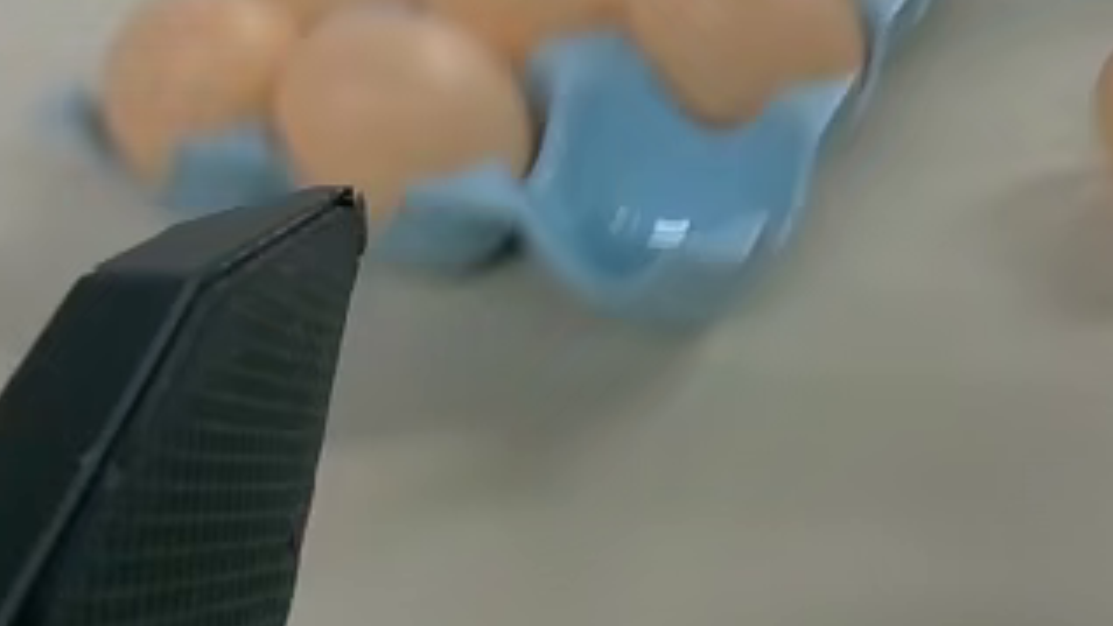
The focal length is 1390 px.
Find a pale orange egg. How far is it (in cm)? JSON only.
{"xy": [194, 61], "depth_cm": 24.3}
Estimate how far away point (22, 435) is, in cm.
6.5
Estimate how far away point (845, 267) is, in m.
0.25
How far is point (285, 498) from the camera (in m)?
0.09
